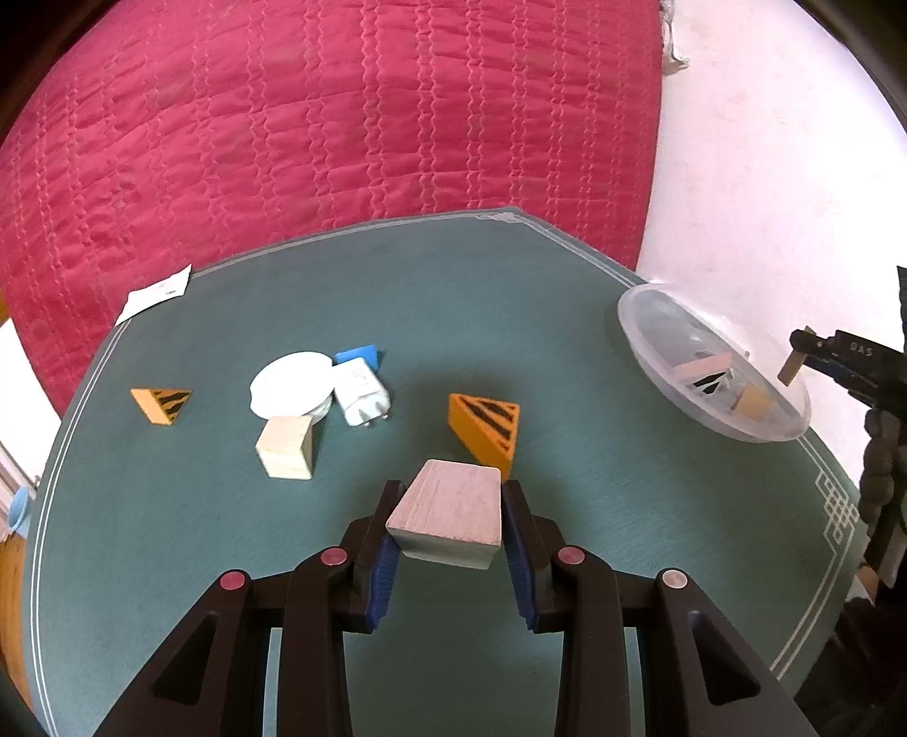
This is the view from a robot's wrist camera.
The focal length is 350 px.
If a depth image from this camera shows near things brighter, would the wooden block at 445,518 appear darker than the white paper slip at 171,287?
A: no
B: yes
A: no
If a tool sweeps the white paper slip leftward in the camera image, does the white paper slip get closer to the wooden block at 445,518?
A: no
B: yes
A: no
With y measured upward from the image's bottom edge, which of the wooden block at 445,518 or the white paper slip comes first when sorting by y ascending?
A: the white paper slip
B: the wooden block
B: the wooden block
Would a camera move just long enough to touch the white paper slip be too short to touch the wooden block at 445,518?
A: no
B: yes
A: no
Is the white paper slip lost if only the left half of the frame is kept?
A: no
B: yes
A: no
